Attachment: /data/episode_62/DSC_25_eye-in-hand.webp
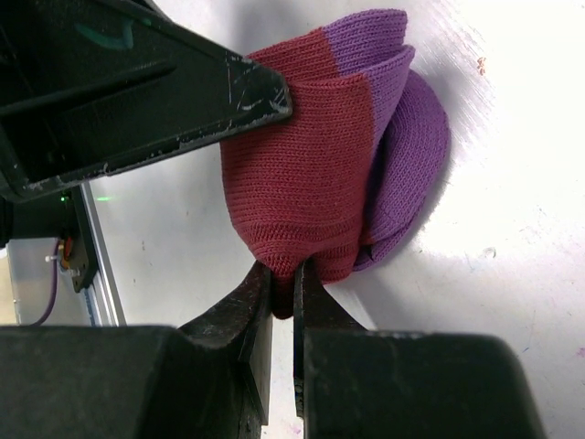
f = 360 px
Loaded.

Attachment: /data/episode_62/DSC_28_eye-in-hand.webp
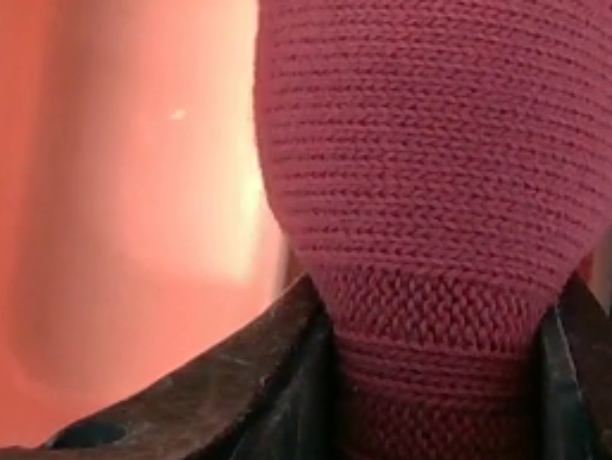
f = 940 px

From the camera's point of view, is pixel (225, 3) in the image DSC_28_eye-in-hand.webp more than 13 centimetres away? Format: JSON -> {"answer": true}
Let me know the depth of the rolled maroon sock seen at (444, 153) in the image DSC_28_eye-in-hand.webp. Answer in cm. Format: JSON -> {"answer_cm": 9.8}
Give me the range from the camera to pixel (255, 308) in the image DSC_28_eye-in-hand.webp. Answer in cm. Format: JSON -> {"answer_cm": 22.4}
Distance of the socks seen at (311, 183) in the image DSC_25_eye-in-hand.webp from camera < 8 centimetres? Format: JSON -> {"answer": false}
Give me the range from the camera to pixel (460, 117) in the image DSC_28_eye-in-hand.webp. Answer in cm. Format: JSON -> {"answer_cm": 9.7}
